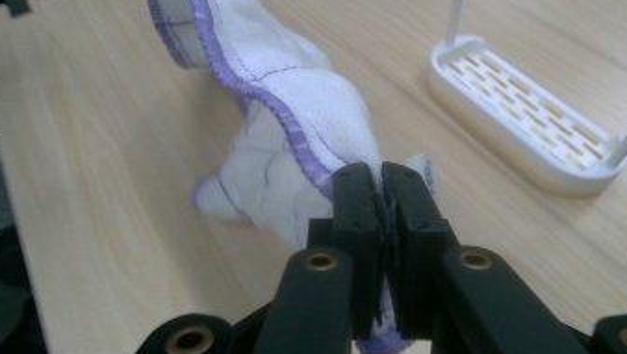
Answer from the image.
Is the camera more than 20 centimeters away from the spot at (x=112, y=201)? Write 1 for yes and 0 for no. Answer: 1
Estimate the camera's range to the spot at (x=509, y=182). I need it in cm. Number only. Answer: 27.9
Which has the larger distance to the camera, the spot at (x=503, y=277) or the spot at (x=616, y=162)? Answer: spot at (x=616, y=162)
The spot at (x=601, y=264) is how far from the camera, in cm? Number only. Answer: 23.9
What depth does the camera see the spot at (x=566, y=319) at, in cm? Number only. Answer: 22.3
